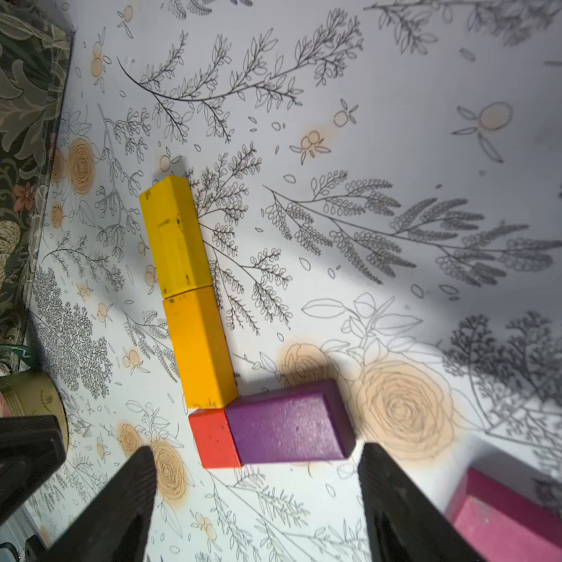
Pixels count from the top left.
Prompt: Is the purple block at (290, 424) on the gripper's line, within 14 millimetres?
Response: no

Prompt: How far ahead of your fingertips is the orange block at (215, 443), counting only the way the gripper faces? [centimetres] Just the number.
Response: 5.5

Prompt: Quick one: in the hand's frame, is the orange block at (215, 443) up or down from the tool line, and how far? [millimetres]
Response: 63 down

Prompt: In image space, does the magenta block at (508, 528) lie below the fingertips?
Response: yes

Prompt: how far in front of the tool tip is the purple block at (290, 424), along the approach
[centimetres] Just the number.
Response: 3.9

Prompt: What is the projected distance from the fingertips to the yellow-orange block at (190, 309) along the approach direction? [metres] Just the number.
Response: 0.084

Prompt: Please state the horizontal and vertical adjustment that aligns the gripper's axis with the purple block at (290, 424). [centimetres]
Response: 1.5 to the right, then 3.0 down

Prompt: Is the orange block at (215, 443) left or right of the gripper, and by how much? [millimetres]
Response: 23 to the left

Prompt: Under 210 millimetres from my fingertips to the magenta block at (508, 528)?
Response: yes

